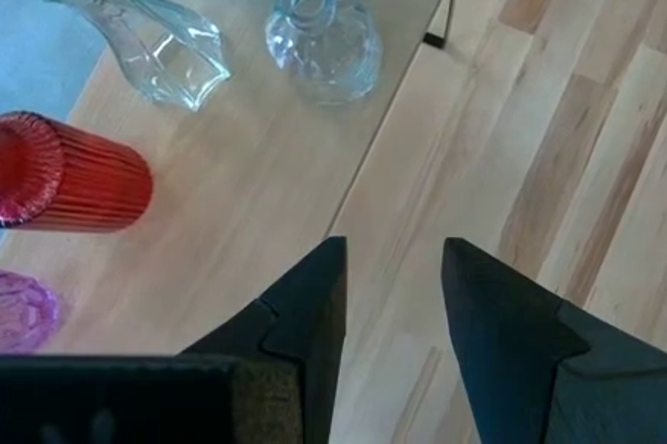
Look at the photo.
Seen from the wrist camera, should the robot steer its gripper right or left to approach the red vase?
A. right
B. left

B.

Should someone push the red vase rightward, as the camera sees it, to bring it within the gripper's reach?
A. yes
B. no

A.

